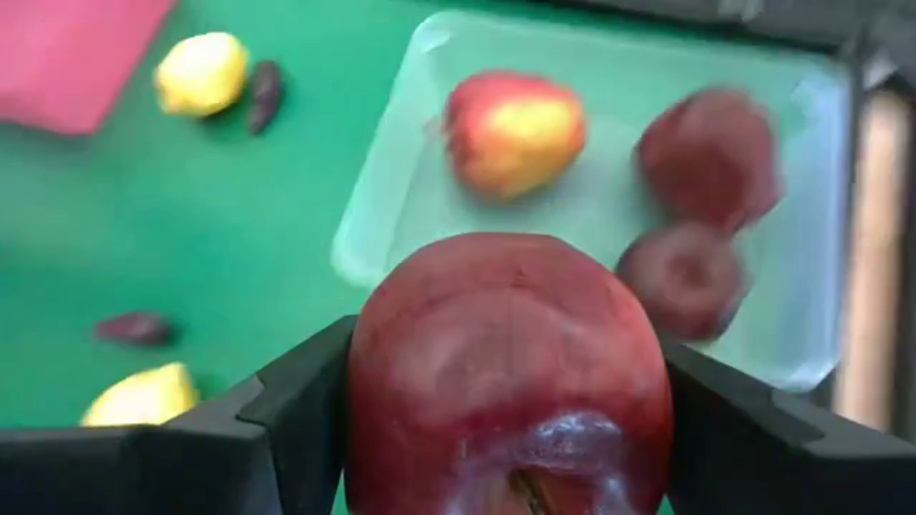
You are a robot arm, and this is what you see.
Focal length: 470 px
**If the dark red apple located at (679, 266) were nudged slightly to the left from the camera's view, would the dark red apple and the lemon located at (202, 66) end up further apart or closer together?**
closer together

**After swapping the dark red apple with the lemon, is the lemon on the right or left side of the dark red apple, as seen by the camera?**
right

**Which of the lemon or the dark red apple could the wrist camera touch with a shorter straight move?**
the dark red apple

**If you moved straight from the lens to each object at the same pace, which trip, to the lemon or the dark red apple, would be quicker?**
the dark red apple

